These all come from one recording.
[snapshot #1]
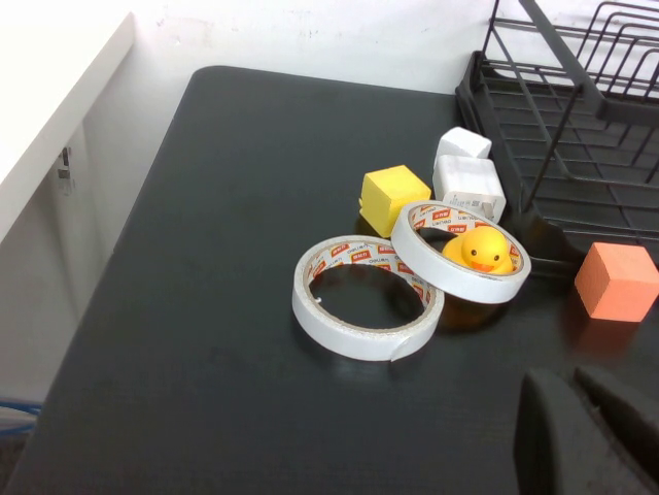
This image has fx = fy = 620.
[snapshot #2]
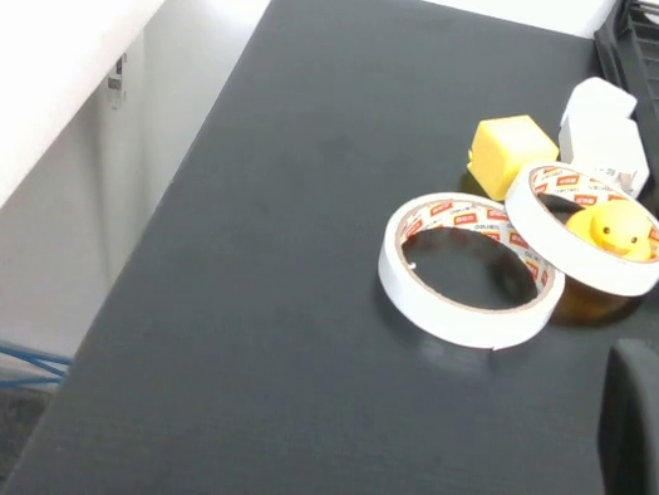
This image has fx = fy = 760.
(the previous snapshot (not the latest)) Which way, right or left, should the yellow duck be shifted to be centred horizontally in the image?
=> left
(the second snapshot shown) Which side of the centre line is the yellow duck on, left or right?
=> right
